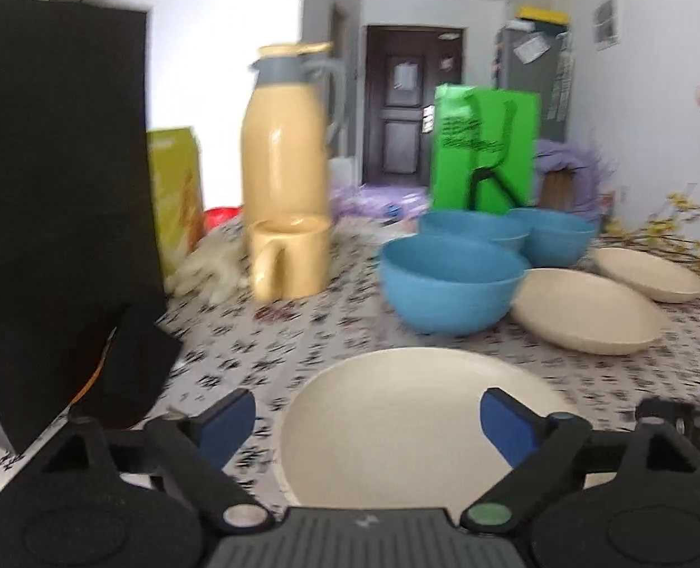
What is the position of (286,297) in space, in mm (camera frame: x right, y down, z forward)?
(-73, 16, 474)

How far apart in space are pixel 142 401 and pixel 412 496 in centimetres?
21.1

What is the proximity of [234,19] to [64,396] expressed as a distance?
10.149 feet

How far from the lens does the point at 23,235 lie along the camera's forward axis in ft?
0.744

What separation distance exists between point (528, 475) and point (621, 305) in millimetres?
477

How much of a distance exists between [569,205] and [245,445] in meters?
1.286

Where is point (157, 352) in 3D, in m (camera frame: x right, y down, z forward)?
(-0.170, 0.059, 0.336)

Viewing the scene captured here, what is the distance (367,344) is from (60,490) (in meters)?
0.336

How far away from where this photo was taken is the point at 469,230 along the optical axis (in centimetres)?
59.0

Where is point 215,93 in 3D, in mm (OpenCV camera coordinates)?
(-1015, -1416, 2767)

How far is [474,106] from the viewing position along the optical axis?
633mm

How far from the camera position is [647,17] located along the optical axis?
131.4cm

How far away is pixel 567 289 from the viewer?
485 mm

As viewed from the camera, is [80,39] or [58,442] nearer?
[58,442]

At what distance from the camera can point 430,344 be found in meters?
0.386

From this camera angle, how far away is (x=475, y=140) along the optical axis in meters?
0.652

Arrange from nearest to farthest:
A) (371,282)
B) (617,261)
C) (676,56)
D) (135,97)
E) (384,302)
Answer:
(135,97) < (384,302) < (371,282) < (617,261) < (676,56)

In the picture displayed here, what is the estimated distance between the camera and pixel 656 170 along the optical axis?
1483mm

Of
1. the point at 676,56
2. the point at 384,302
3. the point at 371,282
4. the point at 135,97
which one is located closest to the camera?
the point at 135,97

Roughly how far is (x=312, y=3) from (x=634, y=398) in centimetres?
328.7

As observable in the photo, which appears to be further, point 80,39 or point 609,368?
point 609,368

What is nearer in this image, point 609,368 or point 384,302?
point 609,368

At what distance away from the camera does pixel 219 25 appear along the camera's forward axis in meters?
2.556
